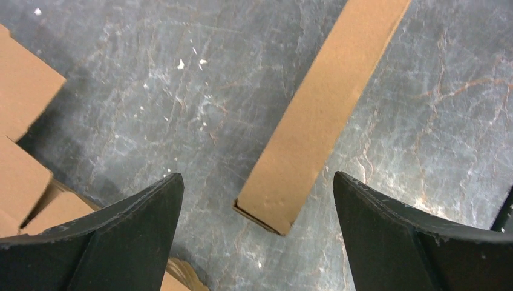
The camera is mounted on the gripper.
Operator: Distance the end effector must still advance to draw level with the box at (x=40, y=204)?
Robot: about 3.0 cm
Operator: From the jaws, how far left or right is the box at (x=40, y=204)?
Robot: left by 19.8 cm
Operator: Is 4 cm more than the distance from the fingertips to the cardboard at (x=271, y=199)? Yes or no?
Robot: yes
